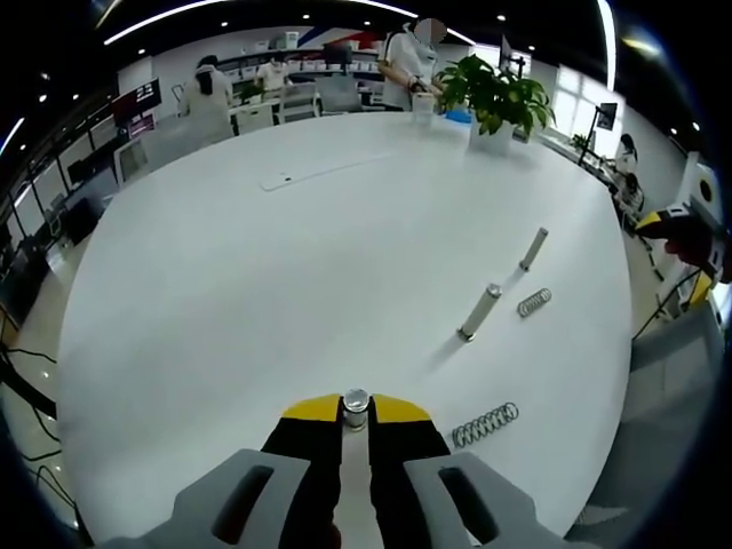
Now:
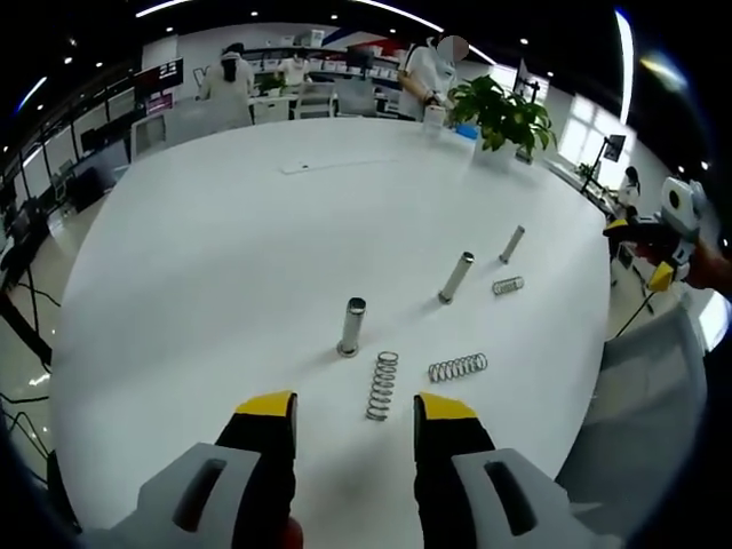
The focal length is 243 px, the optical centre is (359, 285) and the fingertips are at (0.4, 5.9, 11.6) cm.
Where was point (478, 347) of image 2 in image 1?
[508, 391]
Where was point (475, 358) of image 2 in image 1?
[504, 410]
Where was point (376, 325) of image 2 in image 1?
[395, 376]
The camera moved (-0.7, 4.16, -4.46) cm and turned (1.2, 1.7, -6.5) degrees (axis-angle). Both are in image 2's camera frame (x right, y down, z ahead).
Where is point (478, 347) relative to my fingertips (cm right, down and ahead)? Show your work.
Same point in image 1: (508, 391)
Lens distortion: too large to triangulate
Depth by eye: about 20.1 cm
Right of the camera: about 11.0 cm
Down from the camera: about 5.7 cm
From the fingertips = (right, down, depth) - fingertips = (11.0, 5.7, 20.1) - (0.4, 5.9, 11.6) = (10.6, -0.2, 8.5) cm
Would the fingertips close on that exact spot? no
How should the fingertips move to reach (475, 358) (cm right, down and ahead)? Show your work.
Same point in image 1: (504, 410)
Lens distortion: too large to triangulate
Depth by eye: about 19.0 cm
Right of the camera: about 10.2 cm
Down from the camera: about 6.5 cm
From the fingertips = (right, down, depth) - fingertips = (10.2, 6.5, 19.0) - (0.4, 5.9, 11.6) = (9.8, 0.6, 7.4) cm
Would the fingertips close on that exact spot? no
